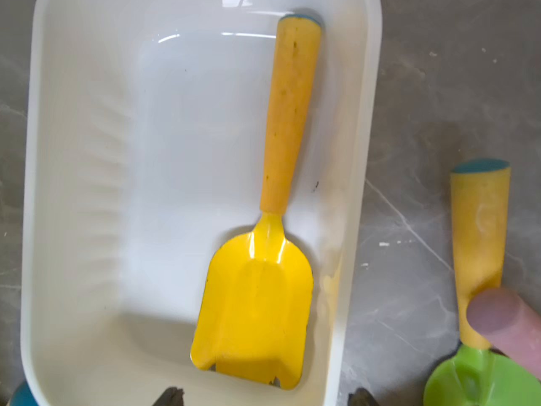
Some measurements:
Suppose a tracker confused the two and placed the yellow handle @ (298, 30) at the purple shovel's location. In the image, is its error toward the left or right? right
Sliding the purple shovel straight sideways in the image until it meets the yellow handle, which direction would it travel: right or left? left
